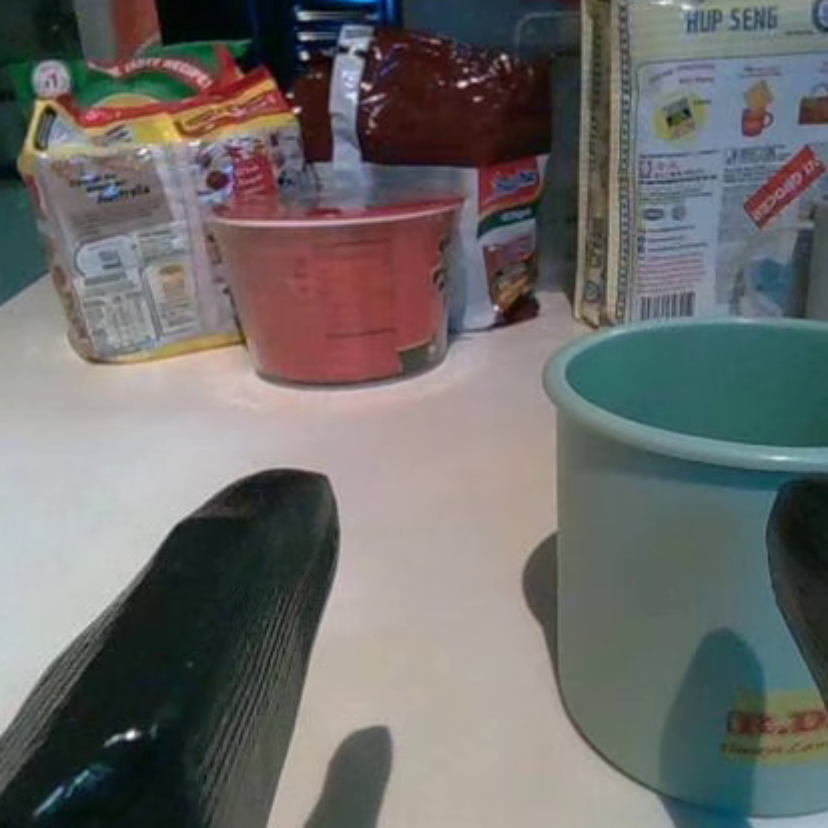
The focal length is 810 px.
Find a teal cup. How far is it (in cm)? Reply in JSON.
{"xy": [724, 702], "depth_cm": 15.0}
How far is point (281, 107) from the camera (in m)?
0.460
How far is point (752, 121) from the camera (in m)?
0.403
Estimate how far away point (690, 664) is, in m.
0.150
